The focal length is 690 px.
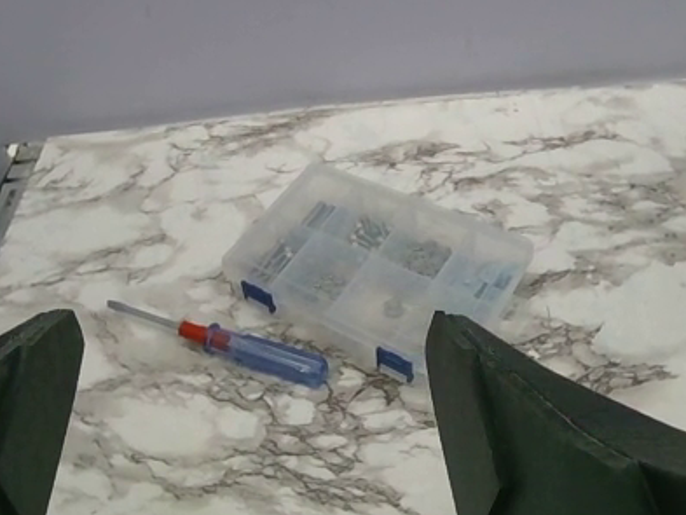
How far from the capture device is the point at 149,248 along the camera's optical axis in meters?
0.602

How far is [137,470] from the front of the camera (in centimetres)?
46.5

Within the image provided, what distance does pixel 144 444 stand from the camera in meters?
0.478

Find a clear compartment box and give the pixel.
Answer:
(384,266)

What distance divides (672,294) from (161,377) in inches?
15.25

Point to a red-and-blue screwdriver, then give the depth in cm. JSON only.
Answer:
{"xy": [243, 346], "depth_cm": 50.6}

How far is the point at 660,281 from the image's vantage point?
536 millimetres

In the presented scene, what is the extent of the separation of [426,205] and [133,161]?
1.036ft

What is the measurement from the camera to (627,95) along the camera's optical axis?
2.245 feet

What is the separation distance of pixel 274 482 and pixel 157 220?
0.924 ft

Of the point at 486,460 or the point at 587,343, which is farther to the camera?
the point at 587,343

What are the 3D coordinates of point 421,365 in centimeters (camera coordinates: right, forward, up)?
(5.3, 47.9, -7.4)

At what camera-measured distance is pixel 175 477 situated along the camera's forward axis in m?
0.460

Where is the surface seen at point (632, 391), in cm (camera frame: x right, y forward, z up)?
(19.4, 47.9, -9.0)

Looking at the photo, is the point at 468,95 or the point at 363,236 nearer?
the point at 363,236

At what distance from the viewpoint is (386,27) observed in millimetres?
662

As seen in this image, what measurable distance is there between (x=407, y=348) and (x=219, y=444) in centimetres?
14.7

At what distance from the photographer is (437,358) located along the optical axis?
0.484ft

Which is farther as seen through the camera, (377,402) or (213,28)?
(213,28)
